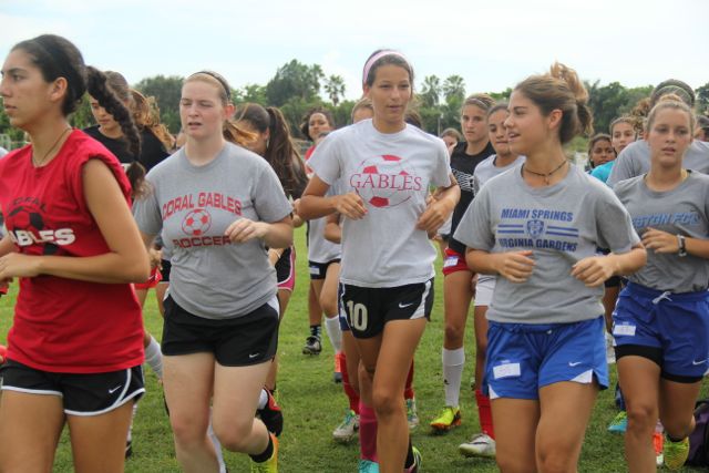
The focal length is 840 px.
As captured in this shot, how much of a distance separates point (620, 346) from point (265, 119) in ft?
10.0

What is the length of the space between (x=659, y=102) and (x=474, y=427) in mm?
2901

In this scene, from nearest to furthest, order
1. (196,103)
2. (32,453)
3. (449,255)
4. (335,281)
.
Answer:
1. (32,453)
2. (196,103)
3. (449,255)
4. (335,281)

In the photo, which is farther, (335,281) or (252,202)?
(335,281)

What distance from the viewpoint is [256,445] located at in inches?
184

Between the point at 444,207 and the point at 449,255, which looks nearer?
the point at 444,207

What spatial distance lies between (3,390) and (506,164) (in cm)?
401

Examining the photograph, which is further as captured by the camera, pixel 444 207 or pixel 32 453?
pixel 444 207

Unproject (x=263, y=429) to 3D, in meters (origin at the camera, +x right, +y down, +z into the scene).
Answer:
(-0.51, 1.08, 4.72)

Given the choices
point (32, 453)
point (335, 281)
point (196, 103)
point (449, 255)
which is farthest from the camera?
point (335, 281)

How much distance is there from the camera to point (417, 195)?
4.89 meters

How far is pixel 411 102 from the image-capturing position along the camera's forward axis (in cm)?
524

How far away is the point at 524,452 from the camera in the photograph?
390 cm

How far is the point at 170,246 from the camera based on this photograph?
176 inches

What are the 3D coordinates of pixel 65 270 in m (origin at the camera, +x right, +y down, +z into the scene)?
(-1.14, 0.14, 3.30)

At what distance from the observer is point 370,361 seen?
5027 millimetres

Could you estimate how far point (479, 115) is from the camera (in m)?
6.71

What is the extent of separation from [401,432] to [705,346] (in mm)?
1836

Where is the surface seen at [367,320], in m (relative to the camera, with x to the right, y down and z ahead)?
(0.07, 0.49, 4.88)

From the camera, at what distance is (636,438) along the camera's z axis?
462 centimetres

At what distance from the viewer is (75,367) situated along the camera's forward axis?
11.2ft

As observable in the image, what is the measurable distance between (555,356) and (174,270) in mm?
2035

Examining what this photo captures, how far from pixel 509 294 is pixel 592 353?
19.0 inches
